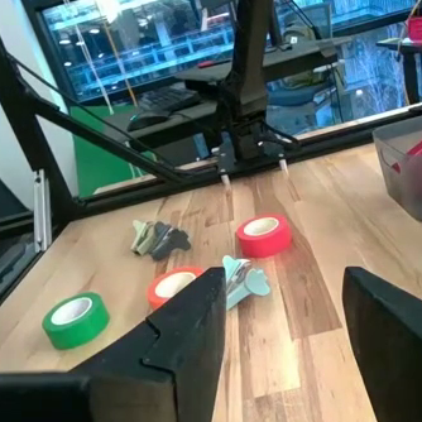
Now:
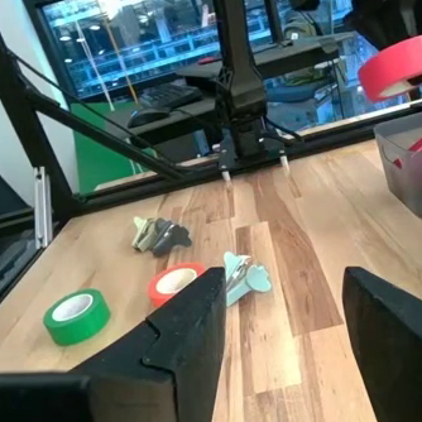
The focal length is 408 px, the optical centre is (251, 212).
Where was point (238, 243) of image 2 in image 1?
[236, 246]
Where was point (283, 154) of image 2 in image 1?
[282, 158]
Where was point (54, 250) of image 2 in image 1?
[54, 254]
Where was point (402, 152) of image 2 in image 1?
[400, 156]
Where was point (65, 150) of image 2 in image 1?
[64, 154]
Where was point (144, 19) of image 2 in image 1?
[144, 23]
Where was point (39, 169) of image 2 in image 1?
[39, 173]
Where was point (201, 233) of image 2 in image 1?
[200, 236]
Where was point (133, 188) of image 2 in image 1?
[132, 192]
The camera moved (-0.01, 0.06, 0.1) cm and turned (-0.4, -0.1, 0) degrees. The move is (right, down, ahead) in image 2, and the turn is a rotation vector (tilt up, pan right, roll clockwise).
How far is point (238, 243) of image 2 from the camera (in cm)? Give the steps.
In image 1: (236, 246)
Lens distortion: small
Corrected for the turn = (236, 246) rotated by (0.4, 0.1, 0) degrees = (237, 243)
Disparity in x = 237 − 238 = -1 px, too small to triangulate
Estimated depth ≈ 51.7 cm
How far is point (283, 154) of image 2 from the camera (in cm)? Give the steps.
In image 1: (282, 158)
Lens distortion: small
Corrected for the turn = (282, 158) rotated by (0.4, 0.1, 0) degrees = (283, 155)
Disparity in y = 155 − 154 = 1 px, too small to triangulate
Estimated depth ≈ 74.0 cm
